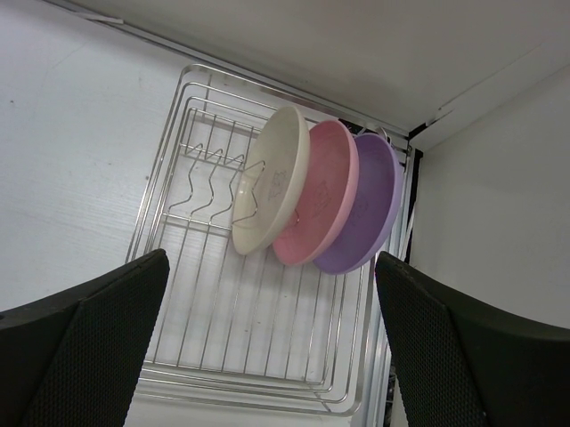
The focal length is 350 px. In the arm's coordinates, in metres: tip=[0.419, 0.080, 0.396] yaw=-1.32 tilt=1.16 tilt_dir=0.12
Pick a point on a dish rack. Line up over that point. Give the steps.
Dish rack: pixel (257, 338)
Where the gripper would land: (204, 292)
Offset right in the picture: about 0.081 m
Offset up in the picture: about -0.065 m
Picture right, in the arm's axes = (cos(yaw), sin(yaw)) = (cos(-1.32), sin(-1.32)) = (0.248, -0.969)
Picture up, in the arm's axes = (-sin(yaw), cos(yaw)) = (0.969, 0.248)
Move = offset right * picture right + offset up * picture up = 0.081 * (0.248, -0.969) + (-0.065) * (0.969, 0.248) = (-0.043, -0.095) m
Target = tip + move = (0.419, 0.080) + (-0.043, -0.095) = (0.376, -0.015) m
Length of the move = sqrt((-0.043)^2 + (-0.095)^2) = 0.104 m
Lined up before the move (within 0.02 m)? 0.104 >= 0.02, so no
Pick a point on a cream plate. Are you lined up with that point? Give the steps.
Cream plate: pixel (272, 182)
Where the gripper would land: (204, 292)
Offset right in the picture: about 0.073 m
Offset up in the picture: about 0.143 m
Picture right, in the arm's axes = (cos(yaw), sin(yaw)) = (cos(-1.32), sin(-1.32)) = (0.248, -0.969)
Picture up, in the arm's axes = (-sin(yaw), cos(yaw)) = (0.969, 0.248)
Move = offset right * picture right + offset up * picture up = 0.073 * (0.248, -0.969) + 0.143 * (0.969, 0.248) = (0.157, -0.035) m
Target = tip + move = (0.419, 0.080) + (0.157, -0.035) = (0.576, 0.045) m
Length of the move = sqrt(0.157^2 + (-0.035)^2) = 0.161 m
Lined up (within 0.02 m)? 0.161 >= 0.02, so no
